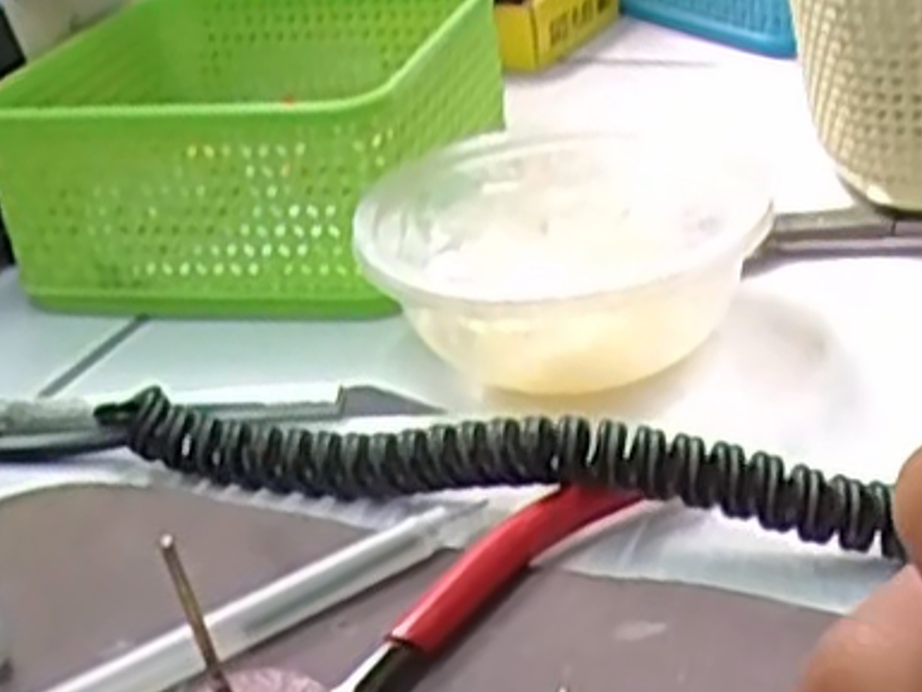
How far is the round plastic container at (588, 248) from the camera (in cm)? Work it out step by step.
Edge pixels: (351, 229), (770, 229)
Physical size ≈ 11.0 cm
Size in the image = 770 − 351 = 419 px
Focal length ≈ 1480 px
Distance from the camera = focal length × physical size ÷ size in the image = 1480 × 11.0 ÷ 419 = 38.9 cm
